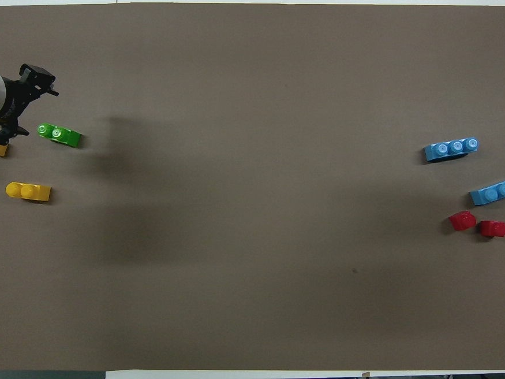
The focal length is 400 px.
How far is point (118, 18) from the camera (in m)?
0.890
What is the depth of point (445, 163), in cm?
85.3
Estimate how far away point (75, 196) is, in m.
0.848
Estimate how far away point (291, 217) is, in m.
0.845
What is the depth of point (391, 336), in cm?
81.7
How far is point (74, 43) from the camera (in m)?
0.887
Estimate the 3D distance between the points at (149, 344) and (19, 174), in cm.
45.9
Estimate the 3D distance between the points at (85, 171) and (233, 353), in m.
0.497
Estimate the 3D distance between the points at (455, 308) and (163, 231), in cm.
63.5
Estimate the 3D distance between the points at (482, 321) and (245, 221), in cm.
53.4
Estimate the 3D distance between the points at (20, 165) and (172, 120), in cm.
33.8
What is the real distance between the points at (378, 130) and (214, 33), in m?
0.427
